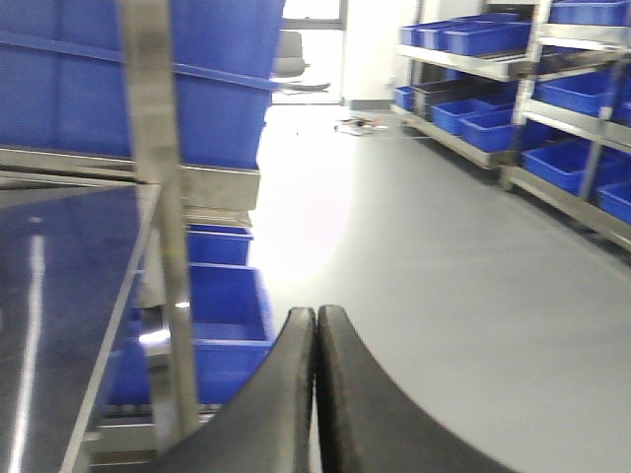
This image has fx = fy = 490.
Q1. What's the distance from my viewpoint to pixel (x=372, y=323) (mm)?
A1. 1761 millimetres

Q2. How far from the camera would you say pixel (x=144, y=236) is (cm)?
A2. 56.9 centimetres

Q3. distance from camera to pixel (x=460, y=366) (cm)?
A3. 154.8 centimetres

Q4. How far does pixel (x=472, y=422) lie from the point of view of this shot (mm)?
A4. 1330 millimetres

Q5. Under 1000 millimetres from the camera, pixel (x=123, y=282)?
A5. Yes

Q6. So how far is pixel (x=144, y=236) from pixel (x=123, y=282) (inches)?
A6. 4.1 inches

